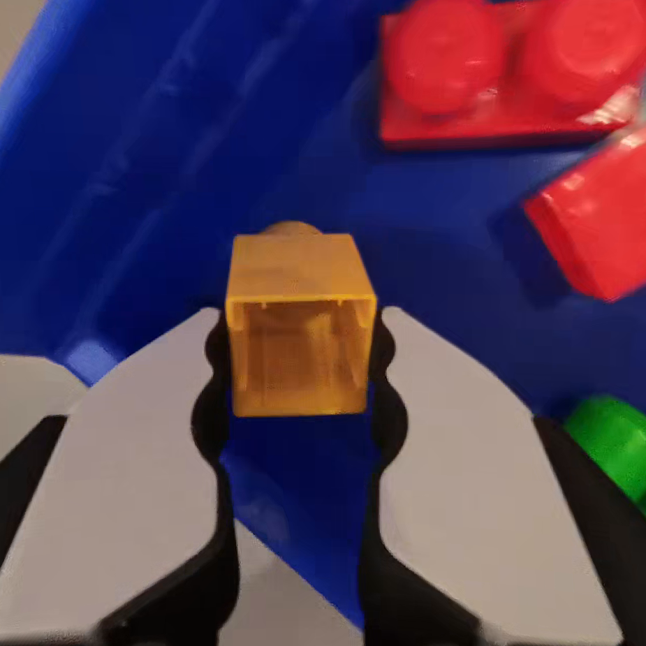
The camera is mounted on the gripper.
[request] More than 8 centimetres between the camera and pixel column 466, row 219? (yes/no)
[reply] yes
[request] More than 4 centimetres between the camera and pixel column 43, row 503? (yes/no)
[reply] yes
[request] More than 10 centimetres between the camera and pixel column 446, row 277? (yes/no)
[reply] yes
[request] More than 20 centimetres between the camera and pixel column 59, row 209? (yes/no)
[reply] no
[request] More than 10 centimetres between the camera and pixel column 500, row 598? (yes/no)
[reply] no
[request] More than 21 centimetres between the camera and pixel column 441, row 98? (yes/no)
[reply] no
